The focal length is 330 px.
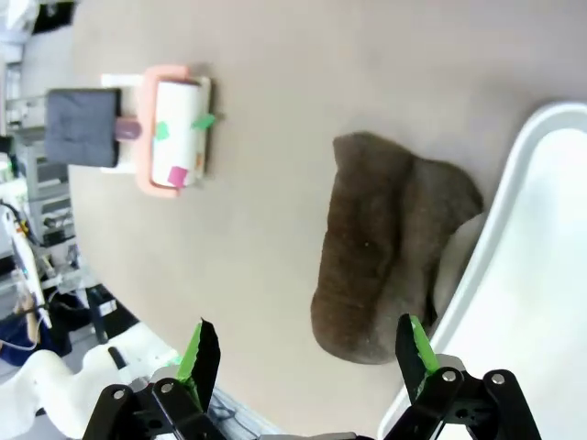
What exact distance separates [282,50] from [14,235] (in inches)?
100.05

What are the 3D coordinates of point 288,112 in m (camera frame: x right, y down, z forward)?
(-0.005, -0.100, 0.283)

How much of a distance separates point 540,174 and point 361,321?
0.179m

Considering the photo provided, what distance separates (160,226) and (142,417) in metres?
0.382

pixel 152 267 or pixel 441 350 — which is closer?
pixel 441 350

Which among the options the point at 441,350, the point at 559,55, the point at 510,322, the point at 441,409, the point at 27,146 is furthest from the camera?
the point at 27,146

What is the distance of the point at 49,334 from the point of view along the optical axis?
6.383 feet

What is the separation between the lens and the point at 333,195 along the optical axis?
25.8 cm

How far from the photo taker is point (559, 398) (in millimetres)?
198

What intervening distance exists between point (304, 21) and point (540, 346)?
13.14 inches

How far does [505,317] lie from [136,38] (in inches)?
21.20

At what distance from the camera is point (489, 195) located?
209 mm

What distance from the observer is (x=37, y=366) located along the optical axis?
20.86 inches

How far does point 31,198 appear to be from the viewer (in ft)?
4.890

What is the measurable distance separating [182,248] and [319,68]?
11.34 inches

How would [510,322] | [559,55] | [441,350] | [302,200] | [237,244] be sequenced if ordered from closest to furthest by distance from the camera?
1. [559,55]
2. [510,322]
3. [441,350]
4. [302,200]
5. [237,244]

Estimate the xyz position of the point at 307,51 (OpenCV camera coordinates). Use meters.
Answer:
(0.012, -0.147, 0.257)

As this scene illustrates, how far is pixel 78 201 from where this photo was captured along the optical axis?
2.062ft

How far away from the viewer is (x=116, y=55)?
42.0cm

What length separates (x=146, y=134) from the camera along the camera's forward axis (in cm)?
30.6

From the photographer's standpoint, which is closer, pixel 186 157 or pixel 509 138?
pixel 509 138

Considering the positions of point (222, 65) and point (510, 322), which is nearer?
point (510, 322)

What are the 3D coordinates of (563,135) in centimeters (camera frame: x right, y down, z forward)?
(17.8, -6.0, 16.3)
